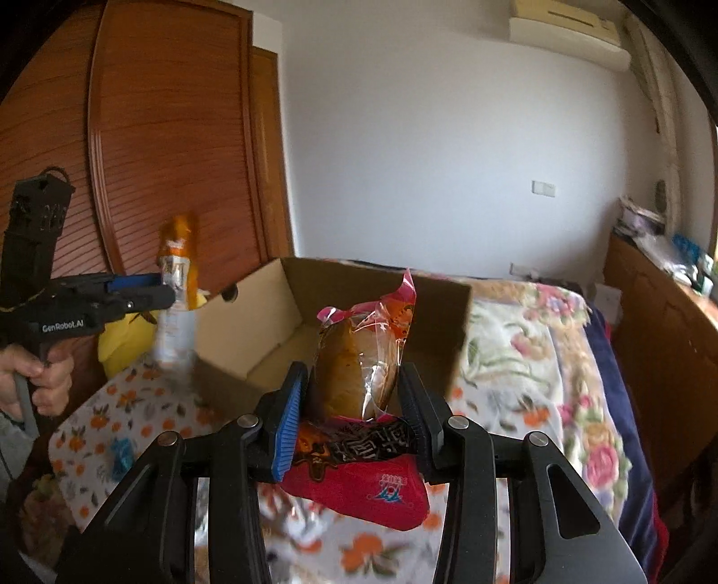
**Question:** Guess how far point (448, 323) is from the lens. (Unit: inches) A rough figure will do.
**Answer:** Point (448, 323) sits about 14 inches away.

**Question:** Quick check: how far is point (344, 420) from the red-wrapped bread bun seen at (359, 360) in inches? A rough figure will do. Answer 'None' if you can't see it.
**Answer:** ~1 inch

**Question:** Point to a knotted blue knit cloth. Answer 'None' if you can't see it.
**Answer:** None

